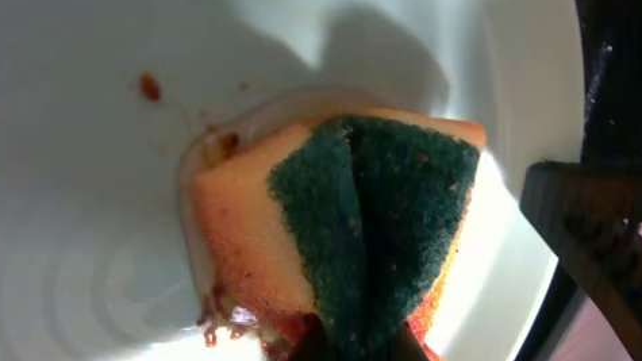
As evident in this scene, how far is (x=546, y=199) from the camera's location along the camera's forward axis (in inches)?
4.26

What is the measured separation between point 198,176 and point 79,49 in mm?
27

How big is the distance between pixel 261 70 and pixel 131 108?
2.3cm

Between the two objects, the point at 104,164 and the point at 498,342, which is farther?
the point at 498,342

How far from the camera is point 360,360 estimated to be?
0.07m

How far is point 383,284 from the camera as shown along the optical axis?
76mm

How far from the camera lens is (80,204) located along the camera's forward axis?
3.04 inches

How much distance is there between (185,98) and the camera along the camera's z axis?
7.6 cm

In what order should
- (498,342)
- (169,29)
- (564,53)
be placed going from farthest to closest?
(498,342) > (564,53) > (169,29)

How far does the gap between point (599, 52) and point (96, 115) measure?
13.9 centimetres

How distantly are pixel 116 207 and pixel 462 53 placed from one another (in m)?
0.08

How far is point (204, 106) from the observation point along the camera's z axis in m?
0.08

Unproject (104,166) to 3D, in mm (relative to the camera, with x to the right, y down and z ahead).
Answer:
(-36, -2, 77)

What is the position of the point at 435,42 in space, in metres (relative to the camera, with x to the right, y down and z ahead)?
(0.027, -0.032, 0.099)

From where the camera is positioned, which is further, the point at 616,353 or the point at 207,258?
the point at 616,353

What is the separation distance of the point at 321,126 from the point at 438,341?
9.1cm

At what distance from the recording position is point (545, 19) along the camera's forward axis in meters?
0.10

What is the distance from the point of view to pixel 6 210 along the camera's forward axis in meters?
0.07

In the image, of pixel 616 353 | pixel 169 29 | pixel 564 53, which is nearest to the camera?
pixel 169 29

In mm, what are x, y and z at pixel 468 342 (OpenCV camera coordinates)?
(47, 52, 138)

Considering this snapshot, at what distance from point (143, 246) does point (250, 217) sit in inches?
0.82

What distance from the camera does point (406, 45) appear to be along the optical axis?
0.315 feet

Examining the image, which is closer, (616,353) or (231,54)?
(231,54)
